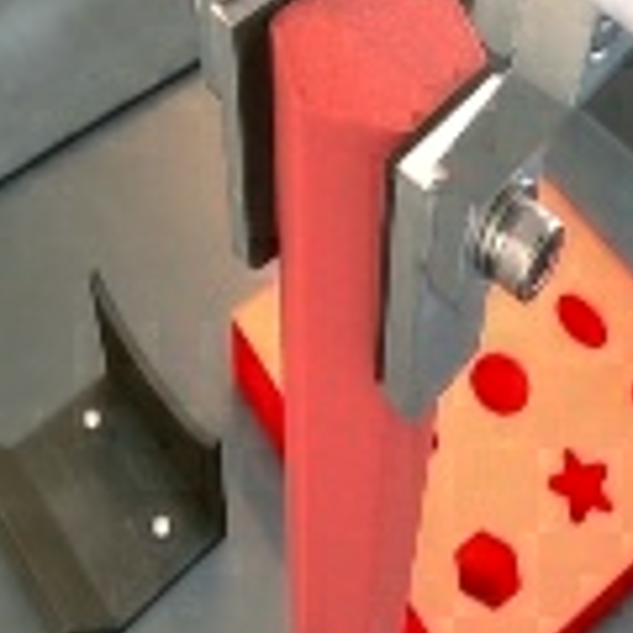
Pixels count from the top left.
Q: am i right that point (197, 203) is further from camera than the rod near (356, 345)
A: Yes.
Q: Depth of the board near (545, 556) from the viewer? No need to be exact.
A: Looks like 43cm.
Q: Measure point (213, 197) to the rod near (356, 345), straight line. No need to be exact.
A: approx 50cm
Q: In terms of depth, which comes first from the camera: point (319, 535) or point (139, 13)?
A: Point (319, 535), I think.
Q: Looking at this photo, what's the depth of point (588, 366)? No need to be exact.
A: Somewhere near 50cm.
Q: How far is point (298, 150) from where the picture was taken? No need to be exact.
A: Roughly 13cm.
